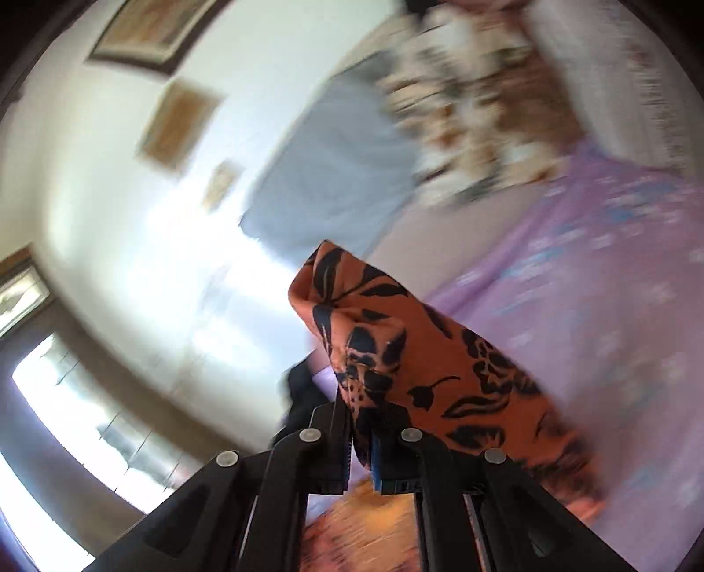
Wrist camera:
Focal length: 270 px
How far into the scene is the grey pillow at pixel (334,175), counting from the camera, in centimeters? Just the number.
64.2
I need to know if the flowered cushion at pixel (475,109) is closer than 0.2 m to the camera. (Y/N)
N.
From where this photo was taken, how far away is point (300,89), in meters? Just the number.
0.625
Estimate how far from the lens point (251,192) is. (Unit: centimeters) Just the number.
77.9
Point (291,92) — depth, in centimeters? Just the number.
62.7
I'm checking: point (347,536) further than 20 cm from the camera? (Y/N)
Y.
